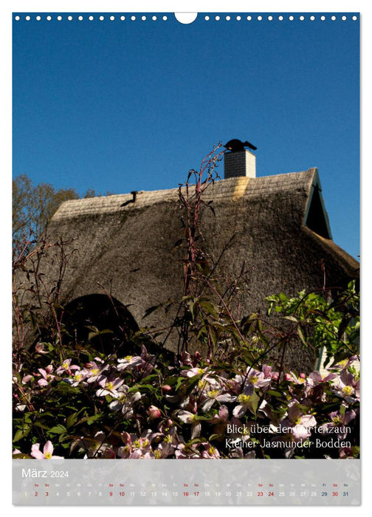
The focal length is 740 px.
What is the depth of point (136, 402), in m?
1.255
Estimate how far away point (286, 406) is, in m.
1.227
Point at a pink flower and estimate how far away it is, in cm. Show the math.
Location: (298, 422)
Endpoints: (289, 402), (306, 438)
Apparent span = √((306 - 289)² + (438 - 402)²) = 40 px
Real span ≈ 6.4 cm
Depth = focal length × real span / apparent span = 740 × 6.4 / 40 = 118.4 cm
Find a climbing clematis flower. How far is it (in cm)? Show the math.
Location: (45, 451)
Endpoints: (31, 449), (63, 456)
Apparent span = √((63 - 31)² + (456 - 449)²) = 33 px
Real span ≈ 5.5 cm
Depth = focal length × real span / apparent span = 740 × 5.5 / 33 = 123.3 cm
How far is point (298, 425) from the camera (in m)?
1.201
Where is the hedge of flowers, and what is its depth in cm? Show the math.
Location: (181, 409)
Endpoints: (15, 406), (355, 412)
Apparent span = √((355 - 15)² + (412 - 406)²) = 340 px
Real span ≈ 57.2 cm
Depth = focal length × real span / apparent span = 740 × 57.2 / 340 = 124.5 cm
